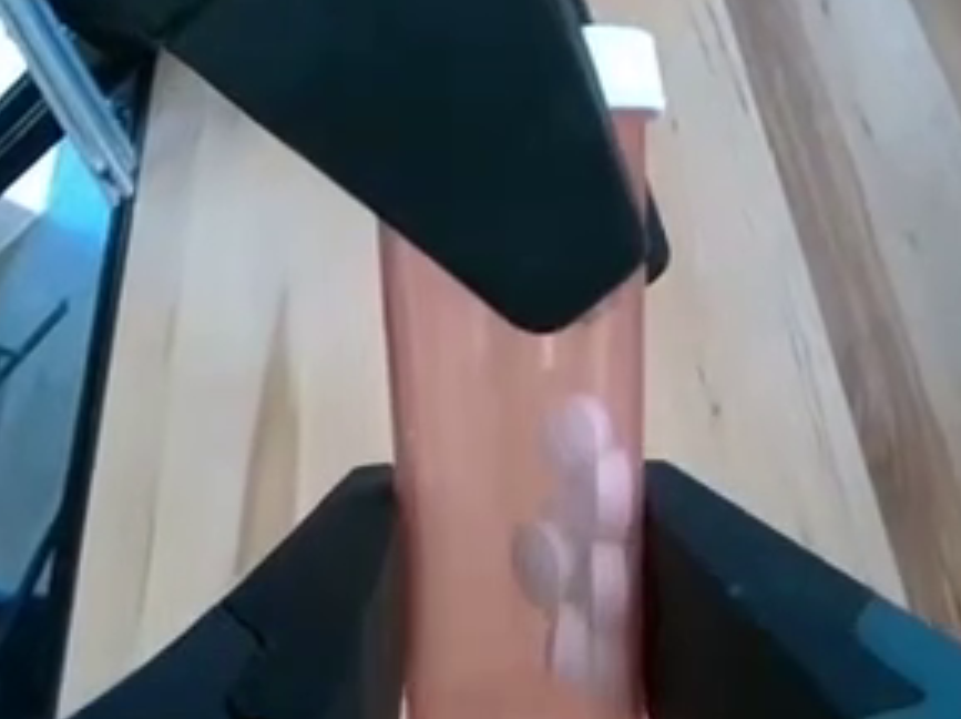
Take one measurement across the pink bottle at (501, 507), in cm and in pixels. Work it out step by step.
True size ≈ 2.1 cm
Endpoints: (400, 507), (640, 507)
Apparent size = 640 - 400 = 240 px
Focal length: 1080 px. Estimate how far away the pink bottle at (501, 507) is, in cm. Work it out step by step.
Depth = focal length * true size / apparent size = 1080 * 2.1 / 240 = 9.4 cm
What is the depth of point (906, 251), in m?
0.242
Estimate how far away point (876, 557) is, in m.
0.219
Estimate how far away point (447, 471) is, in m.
0.094
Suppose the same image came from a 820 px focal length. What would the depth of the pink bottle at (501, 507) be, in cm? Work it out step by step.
Depth = focal length * true size / apparent size = 820 * 2.1 / 240 = 7.2 cm
